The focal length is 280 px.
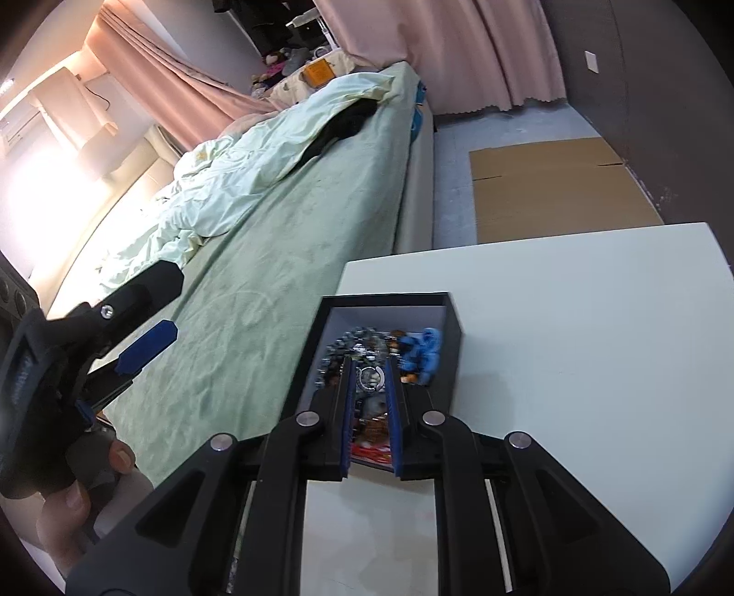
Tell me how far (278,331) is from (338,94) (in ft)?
2.115

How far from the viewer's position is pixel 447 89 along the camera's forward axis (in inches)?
45.68

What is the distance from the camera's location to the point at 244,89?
1.590 metres

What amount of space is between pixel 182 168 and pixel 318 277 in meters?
1.439

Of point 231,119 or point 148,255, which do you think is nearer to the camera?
point 148,255

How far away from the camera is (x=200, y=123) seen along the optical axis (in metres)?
1.564

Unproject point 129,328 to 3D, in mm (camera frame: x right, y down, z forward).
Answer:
(-95, 14, 82)

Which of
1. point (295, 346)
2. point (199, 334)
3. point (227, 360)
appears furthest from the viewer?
point (199, 334)

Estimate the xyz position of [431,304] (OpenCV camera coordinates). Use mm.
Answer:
(44, 7, 189)

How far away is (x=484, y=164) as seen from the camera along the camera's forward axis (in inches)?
40.73

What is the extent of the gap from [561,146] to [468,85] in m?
0.601

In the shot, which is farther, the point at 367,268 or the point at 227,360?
the point at 227,360

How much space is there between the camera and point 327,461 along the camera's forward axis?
0.216ft

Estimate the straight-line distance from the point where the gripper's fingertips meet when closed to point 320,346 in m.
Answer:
0.099

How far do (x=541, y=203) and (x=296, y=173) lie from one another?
0.780 metres

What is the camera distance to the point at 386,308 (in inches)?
8.36

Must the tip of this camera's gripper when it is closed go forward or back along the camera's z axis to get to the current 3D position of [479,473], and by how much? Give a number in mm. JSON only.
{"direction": "back", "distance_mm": 75}

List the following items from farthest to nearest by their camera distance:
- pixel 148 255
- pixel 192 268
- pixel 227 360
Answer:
pixel 148 255, pixel 192 268, pixel 227 360

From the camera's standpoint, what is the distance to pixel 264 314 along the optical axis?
0.360 meters

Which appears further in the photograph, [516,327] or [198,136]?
[198,136]

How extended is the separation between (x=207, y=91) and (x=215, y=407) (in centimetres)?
200.1

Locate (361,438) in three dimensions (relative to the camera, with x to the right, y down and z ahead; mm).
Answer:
(-5, 107, 191)

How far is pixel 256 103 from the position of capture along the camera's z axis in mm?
1426

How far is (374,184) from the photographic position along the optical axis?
0.472 metres

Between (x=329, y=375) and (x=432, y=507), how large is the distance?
128mm

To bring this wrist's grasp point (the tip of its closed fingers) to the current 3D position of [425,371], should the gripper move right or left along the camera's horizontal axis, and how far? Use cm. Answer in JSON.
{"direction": "right", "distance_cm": 3.6}

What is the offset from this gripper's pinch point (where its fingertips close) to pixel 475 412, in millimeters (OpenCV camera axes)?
(77, 49, 52)
